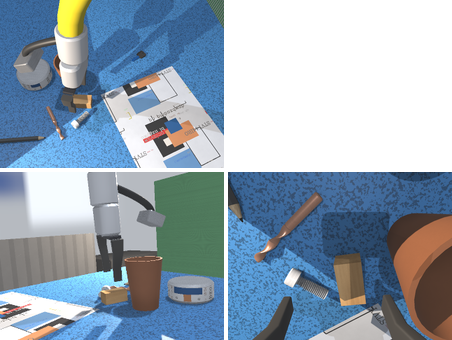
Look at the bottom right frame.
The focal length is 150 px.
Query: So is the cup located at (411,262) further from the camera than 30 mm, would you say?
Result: yes
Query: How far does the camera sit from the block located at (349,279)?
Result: approximately 144 mm
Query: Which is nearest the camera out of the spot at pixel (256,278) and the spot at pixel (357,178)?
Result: the spot at pixel (357,178)
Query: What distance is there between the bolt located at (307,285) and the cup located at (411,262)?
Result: approximately 114 mm
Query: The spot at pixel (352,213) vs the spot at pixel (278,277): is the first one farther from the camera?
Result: no
